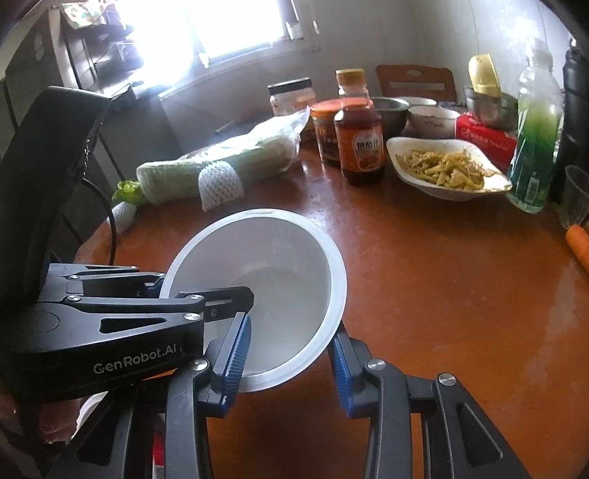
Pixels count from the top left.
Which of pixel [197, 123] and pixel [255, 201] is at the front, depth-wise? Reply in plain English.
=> It looks like pixel [255, 201] is nearer.
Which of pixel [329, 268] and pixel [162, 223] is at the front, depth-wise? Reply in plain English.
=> It looks like pixel [329, 268] is nearer.
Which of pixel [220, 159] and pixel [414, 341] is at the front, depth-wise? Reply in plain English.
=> It looks like pixel [414, 341] is nearer.
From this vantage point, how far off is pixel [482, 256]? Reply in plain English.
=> Roughly 0.181 meters from the viewpoint.
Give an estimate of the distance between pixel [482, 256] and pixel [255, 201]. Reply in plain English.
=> approx 0.292 meters
